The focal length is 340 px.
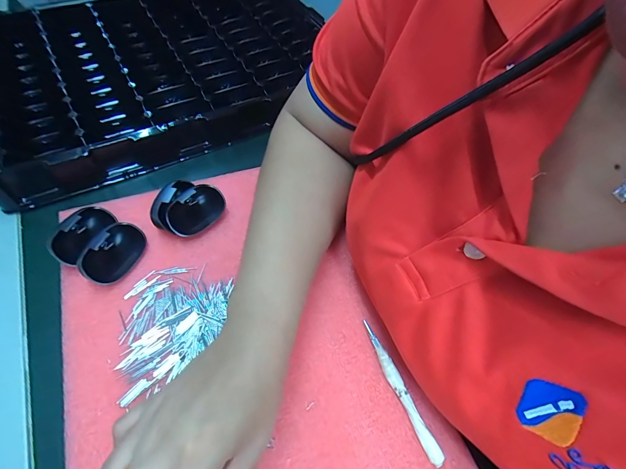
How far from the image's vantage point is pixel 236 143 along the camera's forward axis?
1.368ft

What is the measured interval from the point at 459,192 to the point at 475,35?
7.8 cm

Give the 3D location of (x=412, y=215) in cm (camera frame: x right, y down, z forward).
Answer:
(6.3, -1.2, 21.2)

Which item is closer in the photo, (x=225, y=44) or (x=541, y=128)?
(x=541, y=128)

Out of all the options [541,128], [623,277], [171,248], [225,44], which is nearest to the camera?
[623,277]

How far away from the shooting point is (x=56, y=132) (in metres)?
0.39

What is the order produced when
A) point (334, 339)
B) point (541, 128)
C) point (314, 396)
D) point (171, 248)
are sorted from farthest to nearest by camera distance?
point (171, 248) > point (334, 339) > point (314, 396) > point (541, 128)

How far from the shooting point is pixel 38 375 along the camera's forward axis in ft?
0.86

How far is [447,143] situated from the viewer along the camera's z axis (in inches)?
7.25

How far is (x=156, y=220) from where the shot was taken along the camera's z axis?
316 millimetres

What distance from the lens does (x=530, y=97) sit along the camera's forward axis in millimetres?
153

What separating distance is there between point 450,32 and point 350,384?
0.24 m

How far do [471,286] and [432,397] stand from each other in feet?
0.24

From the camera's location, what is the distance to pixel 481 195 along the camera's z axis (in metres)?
0.19

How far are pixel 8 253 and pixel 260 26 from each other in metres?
0.44

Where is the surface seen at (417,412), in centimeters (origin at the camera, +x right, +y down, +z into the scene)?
(7.8, 13.4, 25.2)

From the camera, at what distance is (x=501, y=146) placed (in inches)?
6.34

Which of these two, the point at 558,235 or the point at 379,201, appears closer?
the point at 558,235

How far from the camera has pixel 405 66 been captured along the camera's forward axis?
0.19 meters

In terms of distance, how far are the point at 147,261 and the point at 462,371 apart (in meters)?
0.27

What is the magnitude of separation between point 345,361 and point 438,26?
23.8cm

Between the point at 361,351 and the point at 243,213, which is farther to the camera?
the point at 243,213

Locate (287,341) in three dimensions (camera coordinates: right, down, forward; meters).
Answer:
(-0.017, 0.072, 0.224)
